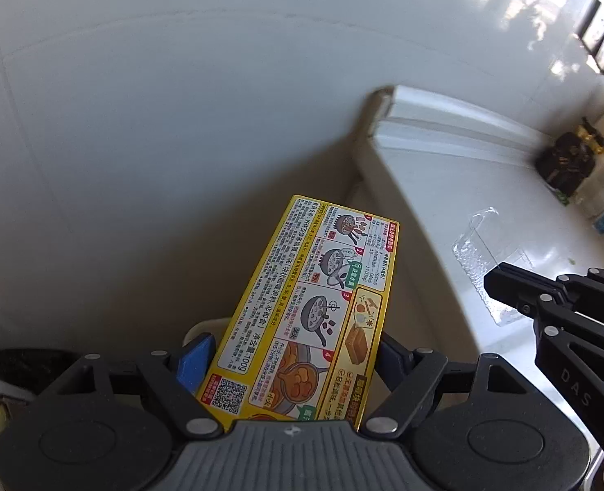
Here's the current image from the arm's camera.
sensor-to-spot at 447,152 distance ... 30.4 cm.
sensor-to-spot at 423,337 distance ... 22.8 cm.
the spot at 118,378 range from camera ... 7.4 cm.
